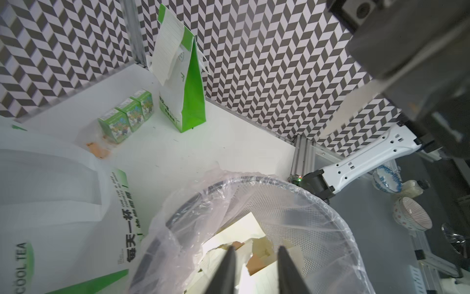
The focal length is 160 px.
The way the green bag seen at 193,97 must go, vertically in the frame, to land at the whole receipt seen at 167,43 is up.
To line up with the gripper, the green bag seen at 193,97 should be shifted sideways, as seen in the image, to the right.
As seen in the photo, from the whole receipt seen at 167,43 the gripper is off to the right.
